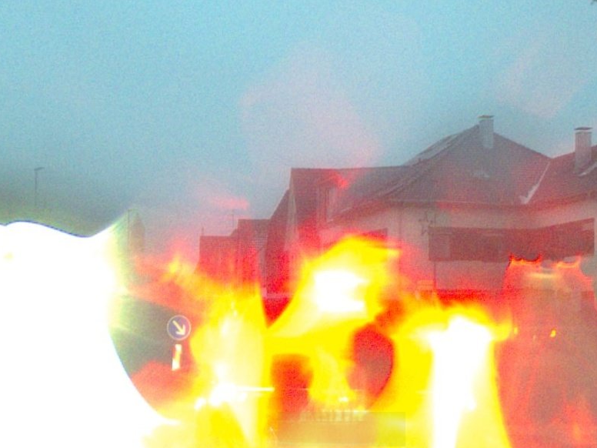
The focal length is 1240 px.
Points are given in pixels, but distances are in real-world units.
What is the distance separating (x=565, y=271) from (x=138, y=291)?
44772 mm

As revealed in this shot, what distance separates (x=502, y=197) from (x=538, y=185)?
120 inches

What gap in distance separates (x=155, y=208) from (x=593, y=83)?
7.86 meters

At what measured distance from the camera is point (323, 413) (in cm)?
707

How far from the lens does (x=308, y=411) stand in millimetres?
7048

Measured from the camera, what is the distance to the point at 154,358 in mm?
22225

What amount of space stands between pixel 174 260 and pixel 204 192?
130 cm

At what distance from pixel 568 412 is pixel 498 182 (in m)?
54.1

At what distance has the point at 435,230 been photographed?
2626 inches

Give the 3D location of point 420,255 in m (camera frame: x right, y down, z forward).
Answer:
(6.49, 1.60, 66.17)

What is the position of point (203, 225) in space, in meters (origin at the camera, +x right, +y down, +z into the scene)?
(-1.72, 0.03, 22.52)

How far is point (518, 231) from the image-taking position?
67.9 m

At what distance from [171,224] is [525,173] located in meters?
51.2

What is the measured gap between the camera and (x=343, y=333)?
280 inches

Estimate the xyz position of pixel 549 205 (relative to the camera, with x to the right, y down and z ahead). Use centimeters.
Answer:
(1312, -90, 6539)

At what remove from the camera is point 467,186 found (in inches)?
2704

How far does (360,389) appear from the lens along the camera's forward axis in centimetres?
704

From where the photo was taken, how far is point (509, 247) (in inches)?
2661
